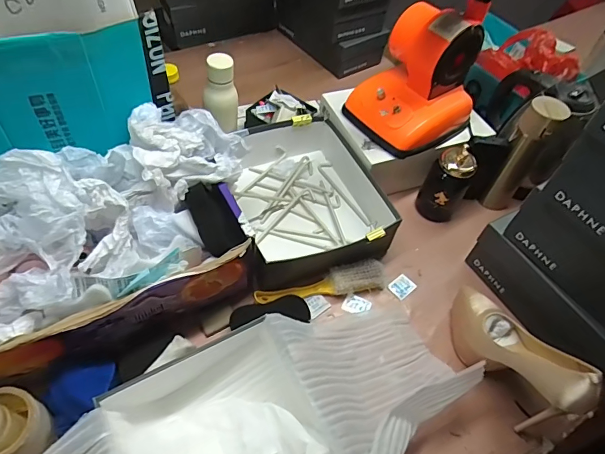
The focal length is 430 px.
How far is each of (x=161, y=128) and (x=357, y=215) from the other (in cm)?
40.1

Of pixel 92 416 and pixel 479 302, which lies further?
pixel 479 302

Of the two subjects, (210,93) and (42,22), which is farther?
(210,93)

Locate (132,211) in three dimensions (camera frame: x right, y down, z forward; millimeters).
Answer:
(-246, -22, 620)

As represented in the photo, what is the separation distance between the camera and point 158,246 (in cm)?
62.6

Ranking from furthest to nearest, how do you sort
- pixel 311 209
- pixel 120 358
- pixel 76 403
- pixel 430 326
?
1. pixel 311 209
2. pixel 430 326
3. pixel 120 358
4. pixel 76 403

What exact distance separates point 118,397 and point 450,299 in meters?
0.542

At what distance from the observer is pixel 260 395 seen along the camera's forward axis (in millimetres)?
609

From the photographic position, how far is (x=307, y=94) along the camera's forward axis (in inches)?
42.81

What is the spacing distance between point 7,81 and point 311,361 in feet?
1.832

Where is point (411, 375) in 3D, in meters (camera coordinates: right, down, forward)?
(0.167, 0.228, 0.670)

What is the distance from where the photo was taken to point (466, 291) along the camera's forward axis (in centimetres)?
69.7

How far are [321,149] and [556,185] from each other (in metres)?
0.473

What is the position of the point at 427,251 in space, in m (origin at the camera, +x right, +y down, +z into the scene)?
(0.237, 0.047, 0.831)

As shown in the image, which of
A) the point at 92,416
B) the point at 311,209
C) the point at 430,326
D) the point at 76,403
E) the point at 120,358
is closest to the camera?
the point at 92,416

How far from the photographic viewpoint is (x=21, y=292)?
0.530 meters

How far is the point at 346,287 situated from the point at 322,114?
37.9 cm

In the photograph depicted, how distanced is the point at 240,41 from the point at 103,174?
71.4cm

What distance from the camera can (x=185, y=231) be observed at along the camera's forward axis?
639 millimetres

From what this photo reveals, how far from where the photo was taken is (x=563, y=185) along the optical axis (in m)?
0.567

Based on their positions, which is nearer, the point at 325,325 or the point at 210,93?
the point at 325,325

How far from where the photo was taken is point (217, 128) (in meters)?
0.690

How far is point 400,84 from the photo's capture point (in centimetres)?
80.8
